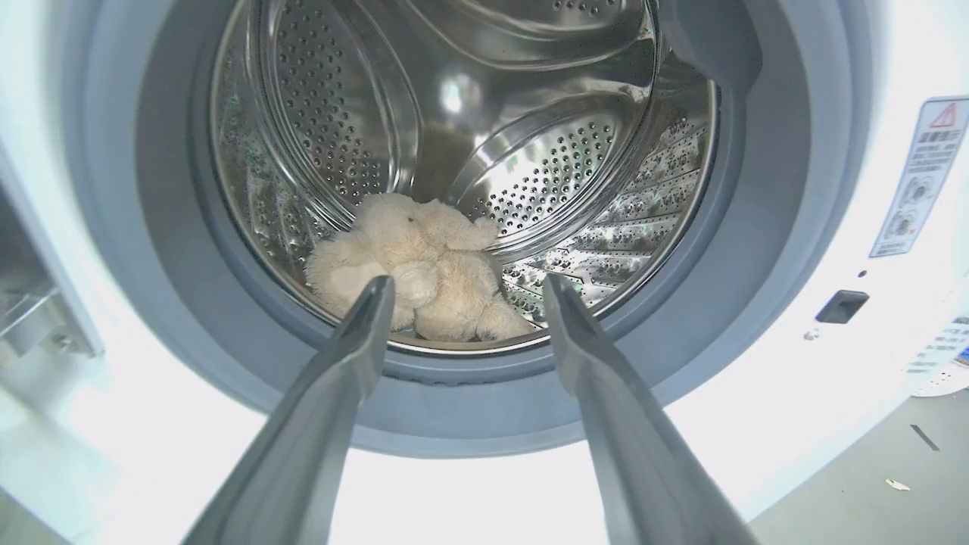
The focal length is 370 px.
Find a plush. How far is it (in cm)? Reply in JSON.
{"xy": [412, 241], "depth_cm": 39.6}
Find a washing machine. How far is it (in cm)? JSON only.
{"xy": [580, 129], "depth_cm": 53.0}
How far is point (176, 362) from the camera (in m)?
0.201
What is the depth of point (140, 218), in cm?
15.0
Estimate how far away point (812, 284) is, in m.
0.186
